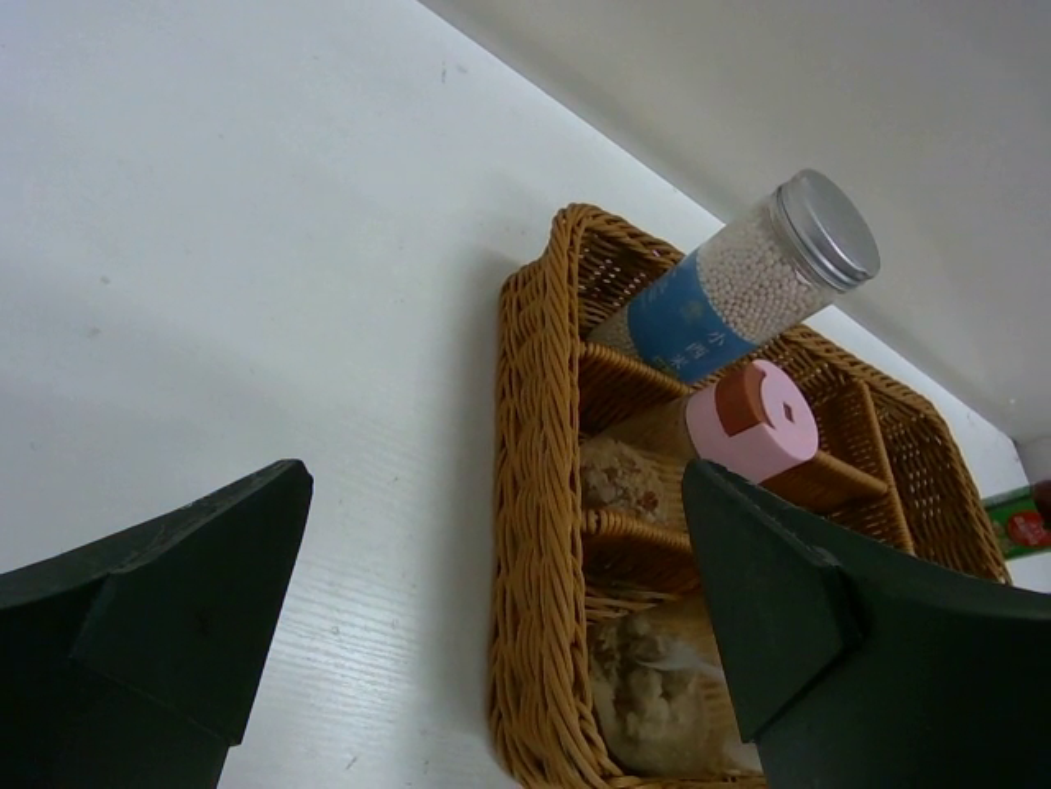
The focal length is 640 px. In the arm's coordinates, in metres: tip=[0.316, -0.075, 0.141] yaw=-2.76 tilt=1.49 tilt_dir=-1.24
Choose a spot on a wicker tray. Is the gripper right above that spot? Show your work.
Wicker tray: pixel (575, 567)
Spot straight below the gripper: (306, 610)
Gap right in the image ≈ 0.079 m
Gap up in the image ≈ 0.015 m
Image right, in the arm's axes = (cos(yaw), sin(yaw)) = (cos(-2.76), sin(-2.76)) = (-0.928, -0.372)
Image up, in the arm's axes = (-sin(yaw), cos(yaw)) = (0.372, -0.928)
Move = gap right × image right + gap up × image up = 0.079 × (-0.928, -0.372) + 0.015 × (0.372, -0.928) = (-0.068, -0.043) m
Goal = tip + move = (0.316, -0.075) + (-0.068, -0.043) = (0.248, -0.118) m
Length of the move = √((-0.068)² + (-0.043)²) = 0.080 m
Lined up (within 0.02 m)? 0.080 ≥ 0.02, so no
